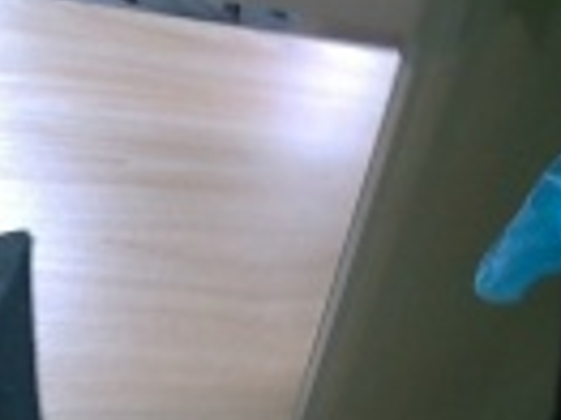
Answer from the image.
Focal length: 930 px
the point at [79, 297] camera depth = 28 cm
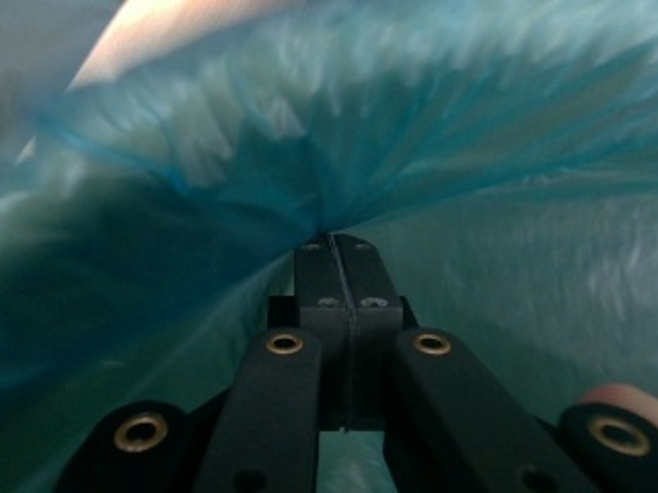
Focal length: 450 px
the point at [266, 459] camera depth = 5 cm
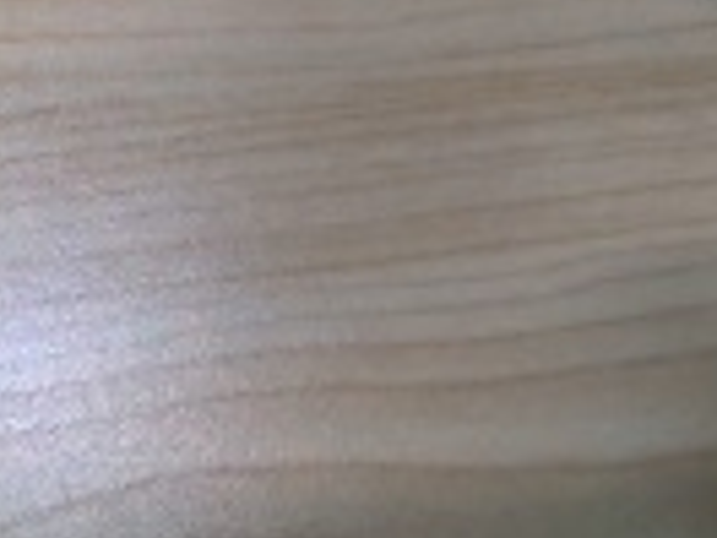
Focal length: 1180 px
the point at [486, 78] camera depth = 12 cm
